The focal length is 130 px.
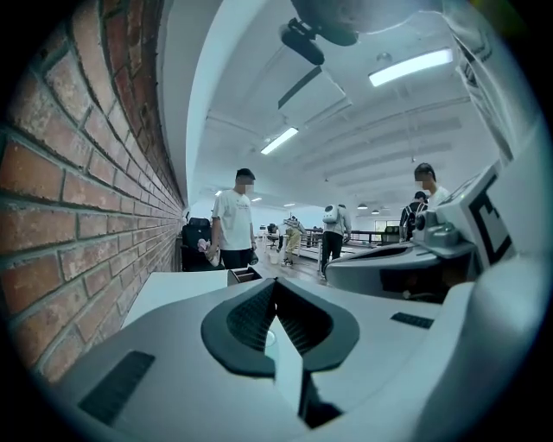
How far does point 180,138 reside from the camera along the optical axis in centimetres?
46.9

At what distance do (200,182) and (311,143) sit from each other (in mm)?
2998

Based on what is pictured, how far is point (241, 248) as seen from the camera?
4.048 ft

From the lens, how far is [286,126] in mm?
2108

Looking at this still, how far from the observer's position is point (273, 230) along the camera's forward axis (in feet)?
15.577

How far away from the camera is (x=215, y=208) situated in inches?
46.21

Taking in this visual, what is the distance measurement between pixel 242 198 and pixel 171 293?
1.065m

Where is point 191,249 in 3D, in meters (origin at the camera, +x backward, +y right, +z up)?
(-1.420, -1.024, -0.409)

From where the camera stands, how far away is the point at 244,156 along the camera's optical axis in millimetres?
3366

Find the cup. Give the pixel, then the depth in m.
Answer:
(270,337), 0.275 m

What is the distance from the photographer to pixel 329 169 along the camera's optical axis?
4.216 m

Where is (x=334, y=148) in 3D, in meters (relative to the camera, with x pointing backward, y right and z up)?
(-3.208, 1.677, 1.926)

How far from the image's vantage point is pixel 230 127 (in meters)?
2.065

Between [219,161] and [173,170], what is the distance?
8.488 ft

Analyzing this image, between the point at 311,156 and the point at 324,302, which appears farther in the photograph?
the point at 311,156

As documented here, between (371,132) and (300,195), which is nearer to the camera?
(371,132)

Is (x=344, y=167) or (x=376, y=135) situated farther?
(x=344, y=167)

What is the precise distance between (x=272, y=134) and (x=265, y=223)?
3.196 meters
